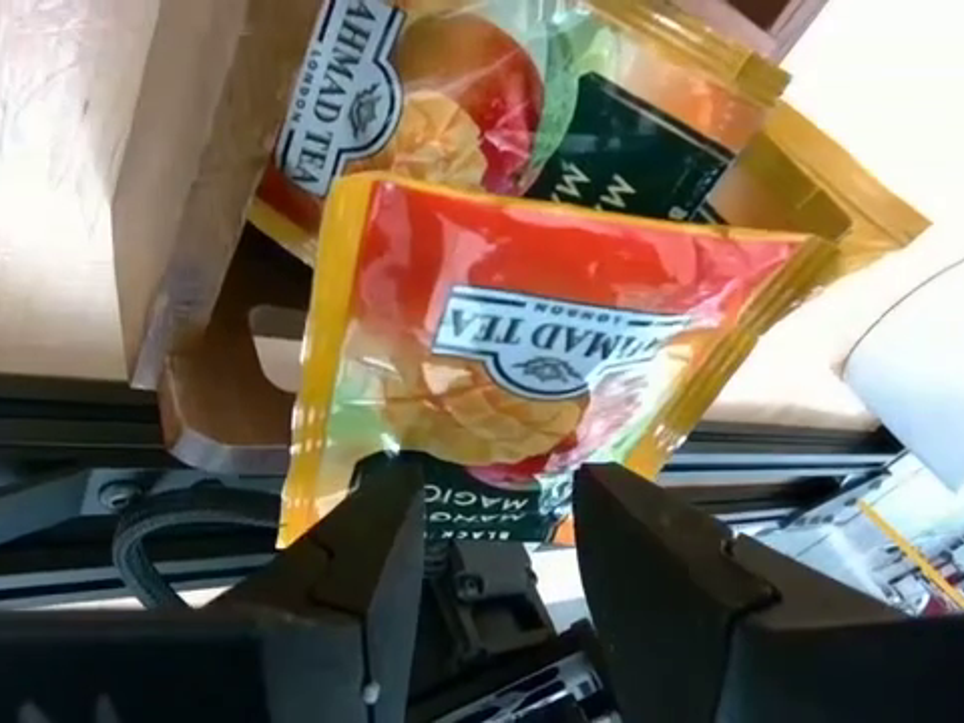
Q1. For a straight-on approach to the yellow-orange sachet located at [533, 342], what lateral and vertical repositioning does the gripper need first? Answer in a sentence.
A1. Translate 0.3 cm right and 2.6 cm up.

Q2. What distance is the yellow-orange sachet located at [533, 342] from the camera at? Answer in a sentence.
A2. It's 9.4 cm away.

